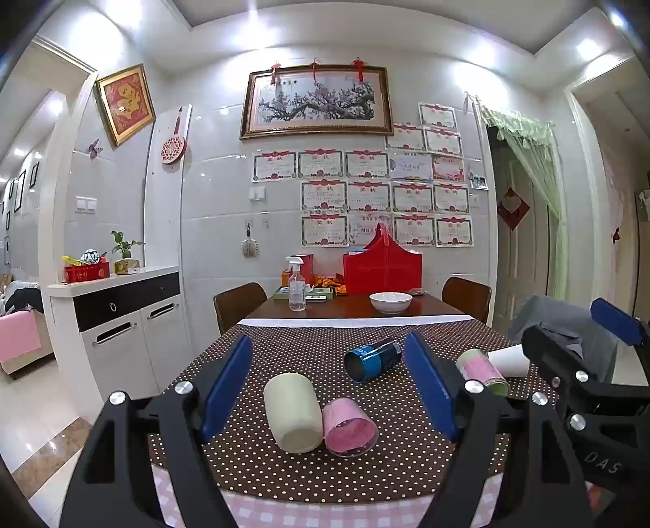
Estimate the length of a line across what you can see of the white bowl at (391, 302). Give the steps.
True size ≈ 15.1 cm
Opposite edges: (371, 303), (410, 303)
Apparent size = 410 - 371 = 39 px
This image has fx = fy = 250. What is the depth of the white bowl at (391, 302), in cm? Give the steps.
Depth = focal length * true size / apparent size = 250 * 15.1 / 39 = 96.8 cm
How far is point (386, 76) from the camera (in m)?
1.323
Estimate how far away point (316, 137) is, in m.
1.408
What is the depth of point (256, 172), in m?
1.437
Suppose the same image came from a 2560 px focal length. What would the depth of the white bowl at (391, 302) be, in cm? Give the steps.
Depth = focal length * true size / apparent size = 2560 * 15.1 / 39 = 991.2 cm
